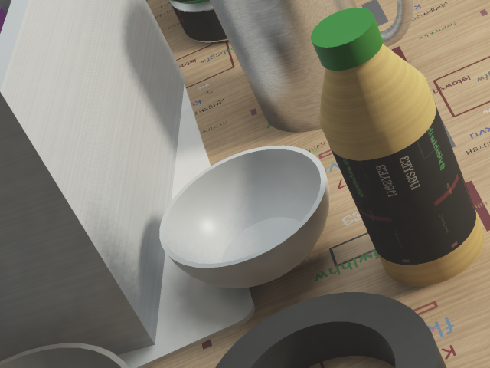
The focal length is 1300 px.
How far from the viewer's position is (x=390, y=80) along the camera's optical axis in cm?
58.6

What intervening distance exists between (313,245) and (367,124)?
10.4cm

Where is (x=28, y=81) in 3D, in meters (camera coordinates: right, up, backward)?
(-0.104, 0.049, -0.625)

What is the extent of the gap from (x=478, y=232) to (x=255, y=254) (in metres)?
0.11

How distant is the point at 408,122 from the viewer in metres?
0.59

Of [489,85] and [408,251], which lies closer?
[408,251]

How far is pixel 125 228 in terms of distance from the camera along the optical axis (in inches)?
27.28

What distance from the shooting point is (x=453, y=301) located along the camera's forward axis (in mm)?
627

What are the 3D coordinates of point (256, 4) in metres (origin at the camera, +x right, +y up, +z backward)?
(0.007, 0.101, -0.735)

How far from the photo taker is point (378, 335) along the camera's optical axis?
0.60 metres

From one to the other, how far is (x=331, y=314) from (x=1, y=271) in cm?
16.9

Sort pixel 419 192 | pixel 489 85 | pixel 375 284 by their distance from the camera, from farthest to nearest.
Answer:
pixel 489 85
pixel 375 284
pixel 419 192

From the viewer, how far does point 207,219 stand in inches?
28.46

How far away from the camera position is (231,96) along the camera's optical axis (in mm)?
853

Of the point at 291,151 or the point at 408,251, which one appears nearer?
the point at 408,251

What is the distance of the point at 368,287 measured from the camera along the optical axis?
2.158 ft

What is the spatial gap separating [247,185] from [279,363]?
0.14 meters

